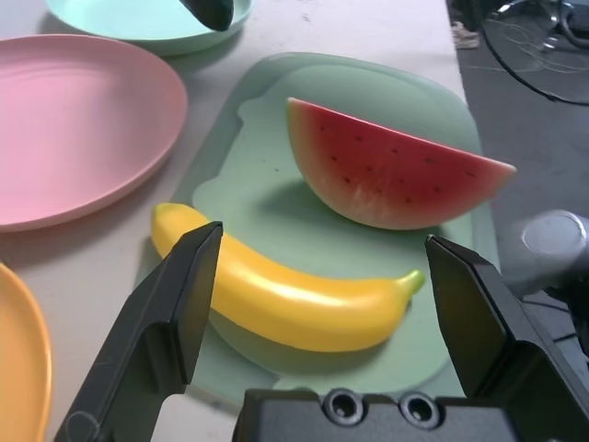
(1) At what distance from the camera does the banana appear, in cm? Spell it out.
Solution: Seventeen centimetres.
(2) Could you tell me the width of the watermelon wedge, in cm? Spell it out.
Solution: Six centimetres.
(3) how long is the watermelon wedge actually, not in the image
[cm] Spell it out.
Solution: Eleven centimetres.
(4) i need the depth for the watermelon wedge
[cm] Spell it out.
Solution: Twenty-one centimetres.
